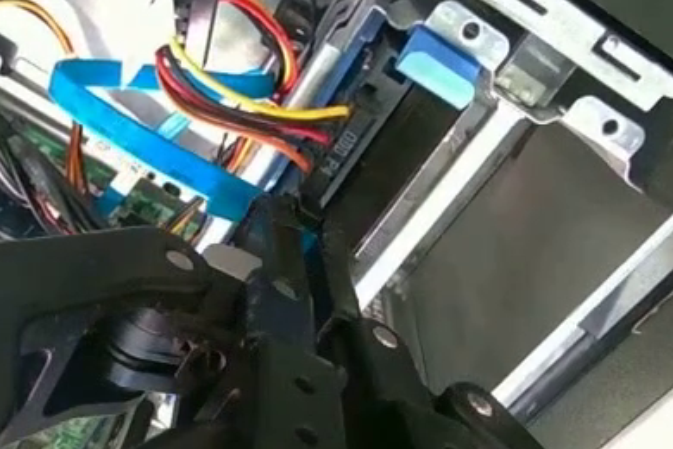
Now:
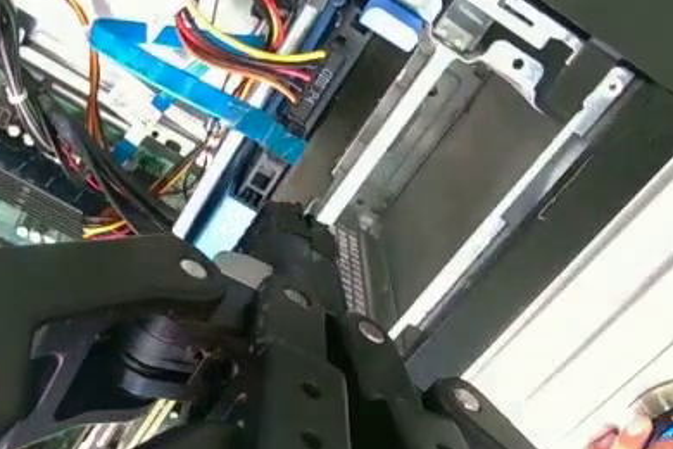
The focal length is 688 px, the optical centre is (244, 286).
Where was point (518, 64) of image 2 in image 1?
[610, 128]
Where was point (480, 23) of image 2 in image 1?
[557, 71]
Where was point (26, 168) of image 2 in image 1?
[2, 215]
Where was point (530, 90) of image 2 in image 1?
[624, 162]
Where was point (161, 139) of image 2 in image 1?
[158, 181]
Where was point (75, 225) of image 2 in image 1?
hidden
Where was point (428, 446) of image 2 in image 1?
on the gripper
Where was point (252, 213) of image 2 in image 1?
hidden
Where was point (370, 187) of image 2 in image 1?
hidden
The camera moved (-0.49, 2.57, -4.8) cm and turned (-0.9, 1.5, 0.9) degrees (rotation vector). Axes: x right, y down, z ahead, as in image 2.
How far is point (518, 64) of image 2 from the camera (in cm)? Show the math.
In image 1: (610, 128)
Lens distortion: small
Without the rotation = (610, 128) rotated by (0.9, -1.5, -0.9) degrees = (586, 113)
Disparity in x = 586 − 518 = 68 px
Pixels from centre = 586 − 244 = 342 px
Depth = (focal length × move right − pixels from centre × move ahead) / disparity = (688 × (-0.49) − 342 × (-4.8)) / 68 = (-337.12 − (-1641.6)) / 68 = 1304.48 / 68 = 19.2 cm
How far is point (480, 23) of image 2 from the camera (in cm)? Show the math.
In image 1: (557, 71)
Lens distortion: small
Without the rotation = (557, 71) rotated by (0.9, -1.5, -0.9) degrees = (534, 57)
Disparity in x = 534 − 480 = 54 px
Pixels from centre = 534 − 244 = 290 px
Depth = (focal length × move right − pixels from centre × move ahead) / disparity = (688 × (-0.49) − 290 × (-4.8)) / 54 = (-337.12 − (-1392)) / 54 = 1054.88 / 54 = 19.5 cm
